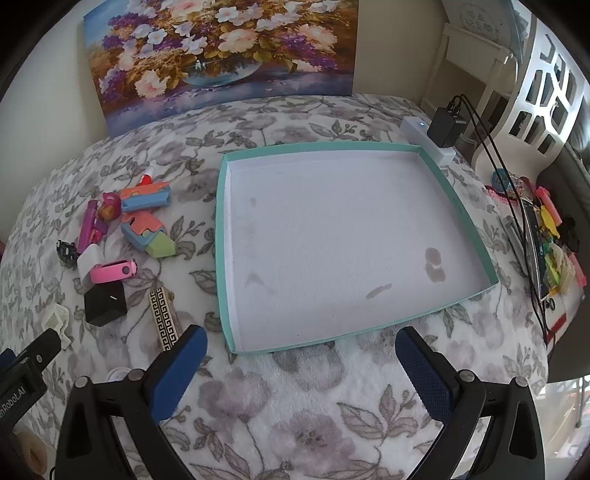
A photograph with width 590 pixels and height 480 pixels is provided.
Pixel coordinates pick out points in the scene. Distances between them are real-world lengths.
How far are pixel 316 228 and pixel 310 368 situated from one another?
0.140 metres

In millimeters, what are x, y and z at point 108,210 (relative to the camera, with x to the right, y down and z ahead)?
(-258, -68, 222)

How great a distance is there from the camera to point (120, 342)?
17.5cm

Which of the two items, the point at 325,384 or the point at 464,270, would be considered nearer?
the point at 325,384

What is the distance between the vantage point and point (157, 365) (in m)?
0.069

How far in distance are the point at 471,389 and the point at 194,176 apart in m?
0.344

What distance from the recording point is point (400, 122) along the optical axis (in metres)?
0.367

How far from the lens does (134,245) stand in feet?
0.706

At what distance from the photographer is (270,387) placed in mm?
170

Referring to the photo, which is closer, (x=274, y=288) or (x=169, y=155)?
(x=274, y=288)

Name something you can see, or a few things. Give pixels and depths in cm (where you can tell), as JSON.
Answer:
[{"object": "teal tray", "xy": [221, 240], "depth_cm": 20.4}, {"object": "black adapter", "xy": [446, 127], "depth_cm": 25.8}, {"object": "flower painting", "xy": [221, 55]}]

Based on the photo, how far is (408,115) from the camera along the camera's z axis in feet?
1.285

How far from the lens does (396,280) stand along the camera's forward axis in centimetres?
21.5

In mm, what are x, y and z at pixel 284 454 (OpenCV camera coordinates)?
(-12, 165, 140)

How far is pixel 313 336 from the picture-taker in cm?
19.0

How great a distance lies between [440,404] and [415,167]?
1.100 ft

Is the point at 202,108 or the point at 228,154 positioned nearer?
the point at 228,154

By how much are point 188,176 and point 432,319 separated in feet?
1.152
